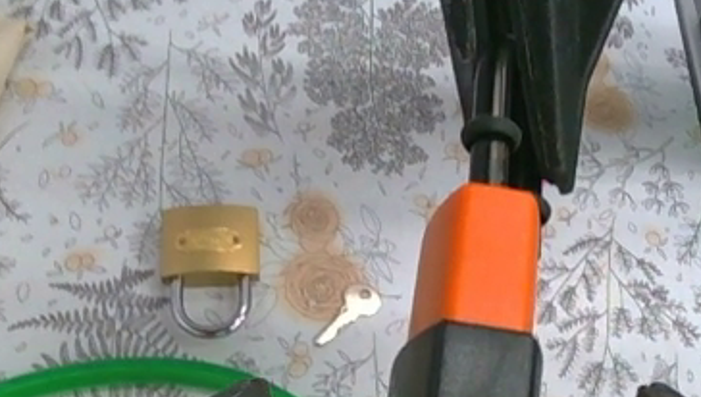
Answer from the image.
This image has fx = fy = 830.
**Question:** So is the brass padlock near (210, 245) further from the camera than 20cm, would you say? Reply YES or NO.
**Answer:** YES

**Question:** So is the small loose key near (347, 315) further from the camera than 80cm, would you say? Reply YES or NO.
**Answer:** NO

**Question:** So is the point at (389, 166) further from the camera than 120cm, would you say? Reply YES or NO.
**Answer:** NO

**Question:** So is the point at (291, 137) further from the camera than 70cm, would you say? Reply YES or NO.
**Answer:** NO

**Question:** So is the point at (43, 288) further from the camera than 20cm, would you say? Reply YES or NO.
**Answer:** YES

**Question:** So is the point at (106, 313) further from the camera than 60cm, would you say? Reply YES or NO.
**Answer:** NO

